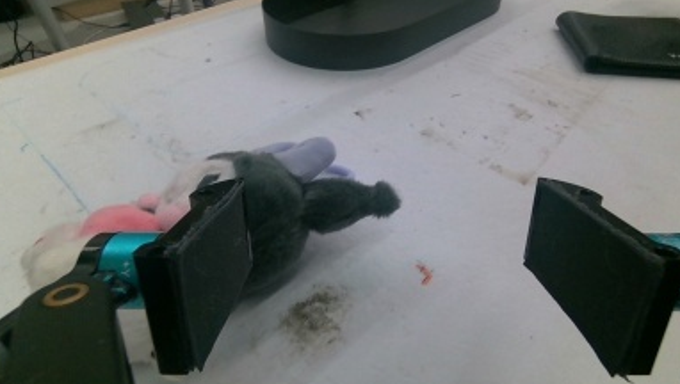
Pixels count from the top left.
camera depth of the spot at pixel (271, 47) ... 14 in
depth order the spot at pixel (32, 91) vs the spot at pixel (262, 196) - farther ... the spot at pixel (32, 91)
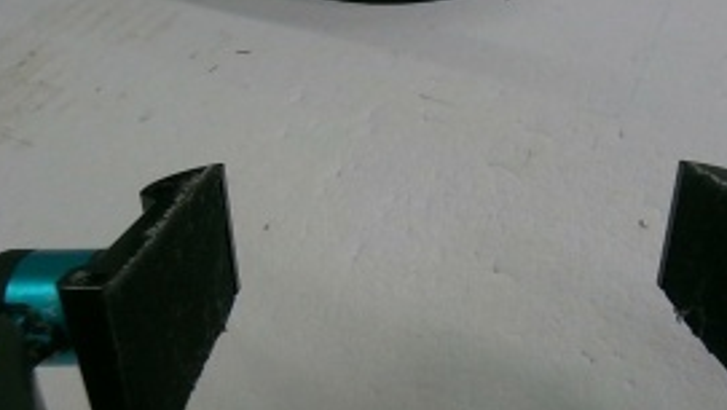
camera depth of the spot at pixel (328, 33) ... 9 in
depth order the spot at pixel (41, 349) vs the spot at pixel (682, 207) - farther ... the spot at pixel (682, 207)
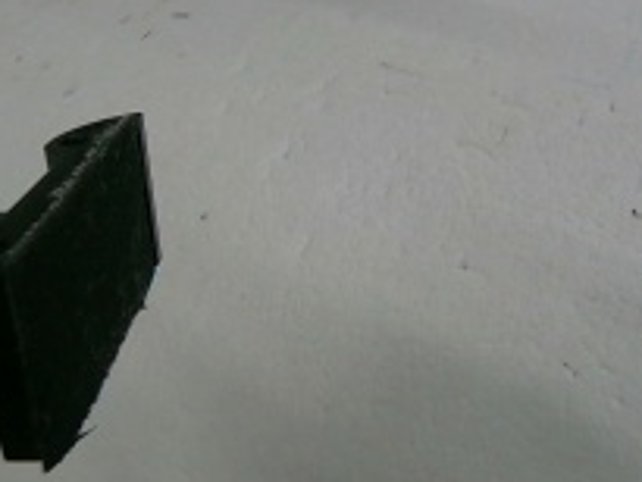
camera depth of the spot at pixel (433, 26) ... 8 in
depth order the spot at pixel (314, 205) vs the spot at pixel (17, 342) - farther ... the spot at pixel (314, 205)
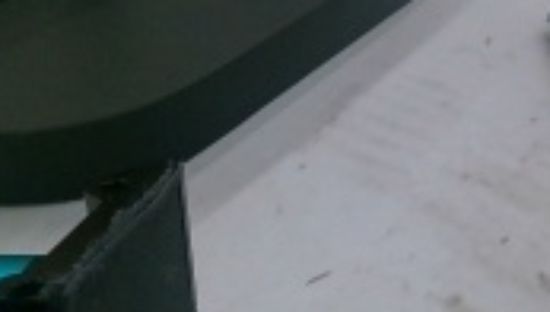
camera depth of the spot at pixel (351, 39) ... 12 in
